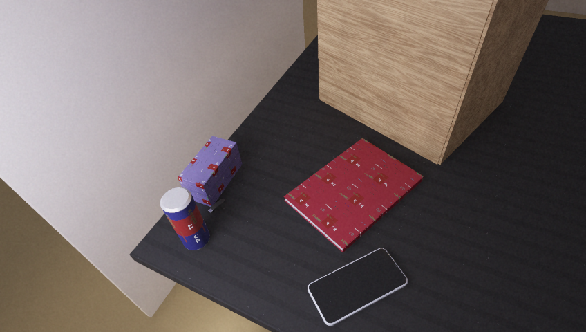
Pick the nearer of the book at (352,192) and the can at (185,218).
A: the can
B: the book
A
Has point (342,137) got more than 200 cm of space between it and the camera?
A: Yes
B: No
B
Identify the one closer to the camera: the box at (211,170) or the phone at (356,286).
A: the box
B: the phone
B
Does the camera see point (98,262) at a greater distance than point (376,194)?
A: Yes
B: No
A
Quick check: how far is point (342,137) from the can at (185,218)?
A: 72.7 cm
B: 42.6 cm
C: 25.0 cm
B
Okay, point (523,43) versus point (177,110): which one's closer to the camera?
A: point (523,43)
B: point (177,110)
A
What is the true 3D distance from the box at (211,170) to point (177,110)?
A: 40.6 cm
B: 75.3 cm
A
